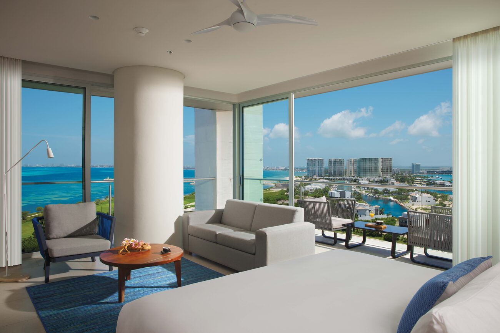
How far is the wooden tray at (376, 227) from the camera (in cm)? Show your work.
Opposite edges: (364, 224), (386, 228)
True size ≈ 35.4 cm
Size in the image = √((386 - 364)² + (228 - 224)²) = 22 px
Focal length ≈ 330 px
Distance = focal length × true size / size in the image = 330 × 35.4 / 22 = 531.0 cm
